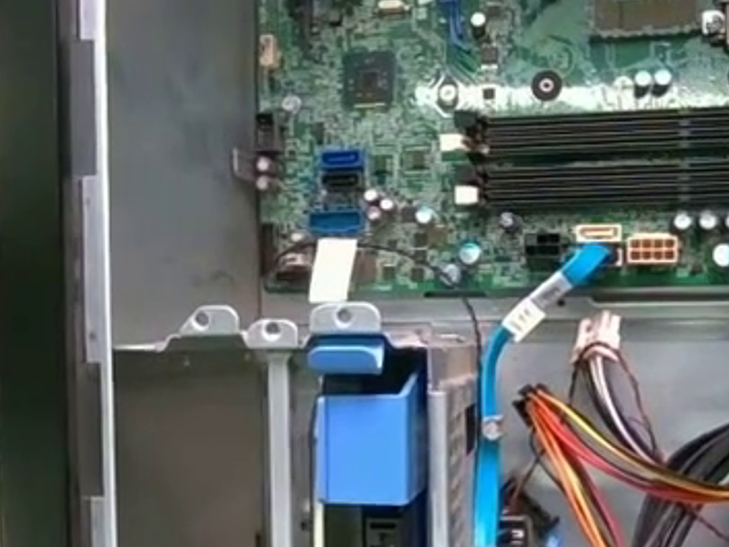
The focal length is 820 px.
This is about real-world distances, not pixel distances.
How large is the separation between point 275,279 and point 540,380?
0.384 feet

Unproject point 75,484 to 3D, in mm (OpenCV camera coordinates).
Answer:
(-68, 50, 194)

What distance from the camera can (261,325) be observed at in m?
0.20

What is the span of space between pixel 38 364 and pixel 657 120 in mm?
232

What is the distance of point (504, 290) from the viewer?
325mm

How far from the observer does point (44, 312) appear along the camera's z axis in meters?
0.20

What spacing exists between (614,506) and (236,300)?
0.17 m

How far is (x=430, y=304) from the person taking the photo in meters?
0.34

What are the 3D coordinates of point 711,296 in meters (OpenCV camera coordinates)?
(0.137, 0.009, 0.312)

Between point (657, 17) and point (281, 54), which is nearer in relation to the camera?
point (657, 17)

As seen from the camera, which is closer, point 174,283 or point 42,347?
point 42,347

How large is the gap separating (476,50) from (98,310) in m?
0.20

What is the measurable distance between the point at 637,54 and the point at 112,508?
24.9 cm

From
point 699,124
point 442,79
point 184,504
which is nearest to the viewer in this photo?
point 184,504

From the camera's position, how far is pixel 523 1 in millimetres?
331

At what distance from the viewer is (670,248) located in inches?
11.74

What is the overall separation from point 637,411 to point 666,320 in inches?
1.50

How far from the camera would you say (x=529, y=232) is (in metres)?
0.32

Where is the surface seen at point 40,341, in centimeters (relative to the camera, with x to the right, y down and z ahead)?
(-7.5, 1.6, 19.6)

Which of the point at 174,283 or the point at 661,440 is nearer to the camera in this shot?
the point at 174,283

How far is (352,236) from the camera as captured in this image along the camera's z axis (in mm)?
340

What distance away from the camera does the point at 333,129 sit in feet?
1.14

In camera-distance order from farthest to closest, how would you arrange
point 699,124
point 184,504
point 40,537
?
point 699,124 → point 184,504 → point 40,537
